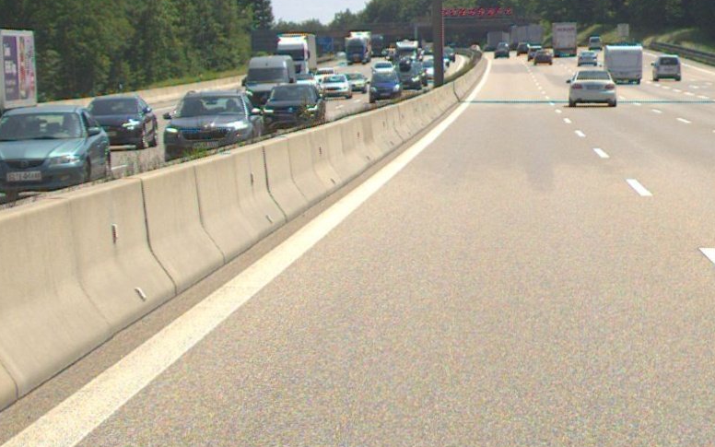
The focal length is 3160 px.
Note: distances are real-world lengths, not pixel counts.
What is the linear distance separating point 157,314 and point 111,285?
813mm

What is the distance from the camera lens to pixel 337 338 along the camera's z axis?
1836 centimetres

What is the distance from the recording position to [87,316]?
17.0m

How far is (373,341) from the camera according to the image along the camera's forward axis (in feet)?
59.6

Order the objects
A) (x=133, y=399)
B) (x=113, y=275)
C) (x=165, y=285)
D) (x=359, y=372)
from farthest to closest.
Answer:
(x=165, y=285) → (x=113, y=275) → (x=359, y=372) → (x=133, y=399)

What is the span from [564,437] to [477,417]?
0.80 m

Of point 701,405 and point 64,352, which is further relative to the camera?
point 64,352

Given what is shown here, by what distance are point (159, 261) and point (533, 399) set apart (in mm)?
6177

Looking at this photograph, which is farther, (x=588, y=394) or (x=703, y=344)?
(x=703, y=344)

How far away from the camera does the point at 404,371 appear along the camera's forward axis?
53.5ft

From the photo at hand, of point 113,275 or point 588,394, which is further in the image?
point 113,275

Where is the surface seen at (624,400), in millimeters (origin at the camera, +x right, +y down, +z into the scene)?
(1256, 831, 14895)

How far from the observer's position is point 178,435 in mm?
13470

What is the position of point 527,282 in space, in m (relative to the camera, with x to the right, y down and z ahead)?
(1.24, 0.43, 23.07)

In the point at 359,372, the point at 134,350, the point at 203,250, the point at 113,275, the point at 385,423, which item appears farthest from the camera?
the point at 203,250

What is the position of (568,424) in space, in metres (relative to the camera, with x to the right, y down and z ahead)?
(0.93, 0.88, 13.94)

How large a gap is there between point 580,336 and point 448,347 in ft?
3.67

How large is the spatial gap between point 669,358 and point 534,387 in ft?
5.81

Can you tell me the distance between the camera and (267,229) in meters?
27.4

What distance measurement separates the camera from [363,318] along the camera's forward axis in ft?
64.9

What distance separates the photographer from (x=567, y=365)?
16.6 metres

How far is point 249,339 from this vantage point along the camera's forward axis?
1824 centimetres

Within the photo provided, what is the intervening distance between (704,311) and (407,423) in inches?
254
